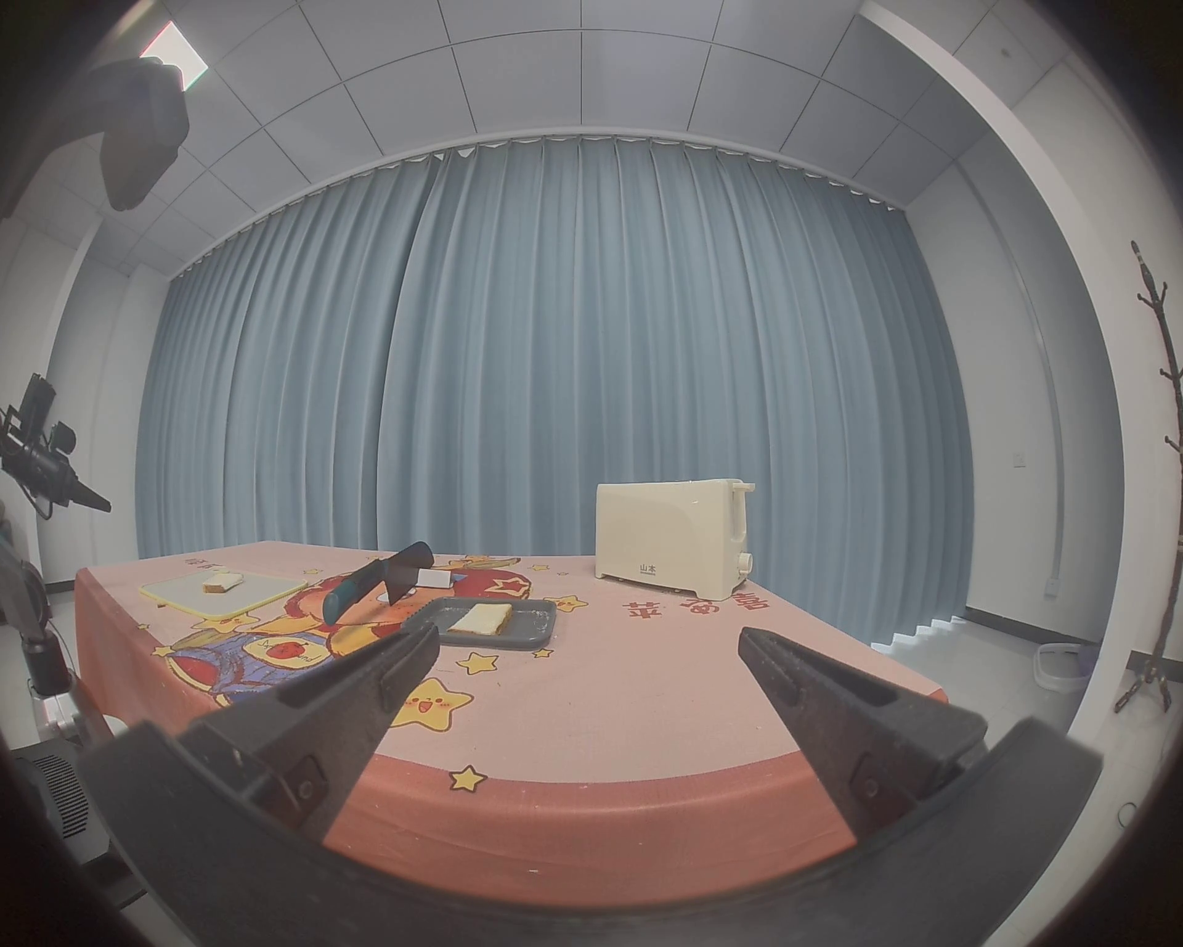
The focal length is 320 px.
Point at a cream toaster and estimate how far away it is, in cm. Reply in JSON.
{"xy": [659, 534], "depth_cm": 44.6}
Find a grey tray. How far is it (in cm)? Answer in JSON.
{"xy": [519, 632], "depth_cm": 31.0}
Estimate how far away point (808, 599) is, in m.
1.194
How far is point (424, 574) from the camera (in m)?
0.457
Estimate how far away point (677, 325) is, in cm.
123.8
